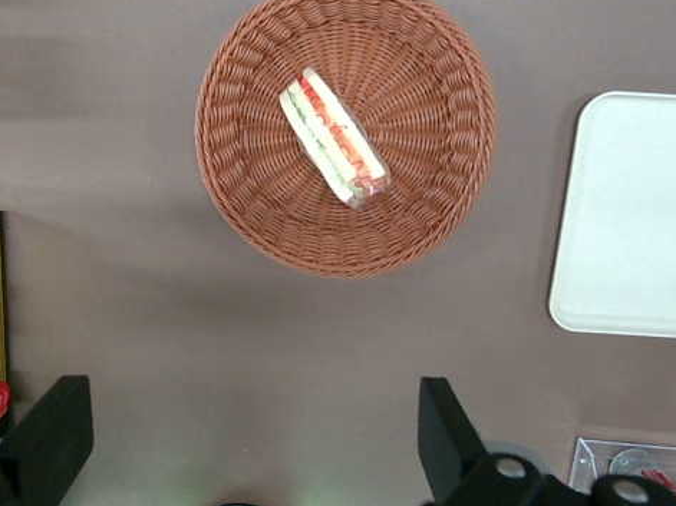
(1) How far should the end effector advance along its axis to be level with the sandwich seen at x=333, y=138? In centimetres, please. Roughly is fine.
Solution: approximately 36cm
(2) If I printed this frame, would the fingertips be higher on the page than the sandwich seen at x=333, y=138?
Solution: no
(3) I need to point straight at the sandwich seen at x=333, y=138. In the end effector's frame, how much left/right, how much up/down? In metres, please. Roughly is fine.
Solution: right 0.04m, then up 0.06m
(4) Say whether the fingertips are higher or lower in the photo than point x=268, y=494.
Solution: higher
